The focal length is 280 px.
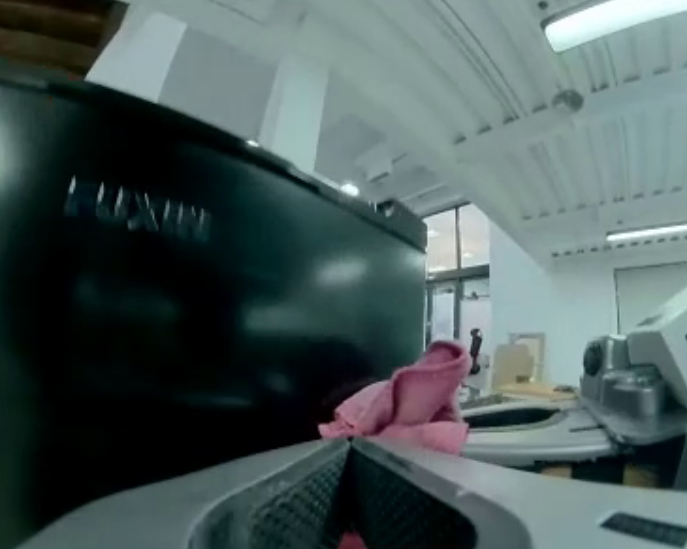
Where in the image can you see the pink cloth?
(405, 401)

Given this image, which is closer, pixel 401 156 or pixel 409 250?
pixel 409 250

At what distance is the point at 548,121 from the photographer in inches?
69.01

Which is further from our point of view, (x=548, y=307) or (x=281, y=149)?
(x=548, y=307)

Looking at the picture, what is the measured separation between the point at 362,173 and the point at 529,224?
4.163 m

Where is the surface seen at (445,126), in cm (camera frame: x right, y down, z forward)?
(86.0, -127.7, 223.6)

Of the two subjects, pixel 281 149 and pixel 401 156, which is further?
pixel 401 156

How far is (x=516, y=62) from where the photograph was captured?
4.900 ft

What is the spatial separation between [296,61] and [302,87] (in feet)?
0.591

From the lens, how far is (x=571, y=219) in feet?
10.382

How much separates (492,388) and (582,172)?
410.7 centimetres

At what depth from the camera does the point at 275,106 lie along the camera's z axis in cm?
131.7

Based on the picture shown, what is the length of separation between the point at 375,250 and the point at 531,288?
601.7 cm

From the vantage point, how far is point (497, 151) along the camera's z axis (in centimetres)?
218.0

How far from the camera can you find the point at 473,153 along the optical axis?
2.291 meters

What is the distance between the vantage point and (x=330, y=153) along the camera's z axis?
20.408ft

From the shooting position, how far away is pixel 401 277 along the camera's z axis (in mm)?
227

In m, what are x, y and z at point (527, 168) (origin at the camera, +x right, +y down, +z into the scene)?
(1.884, -1.123, 2.557)
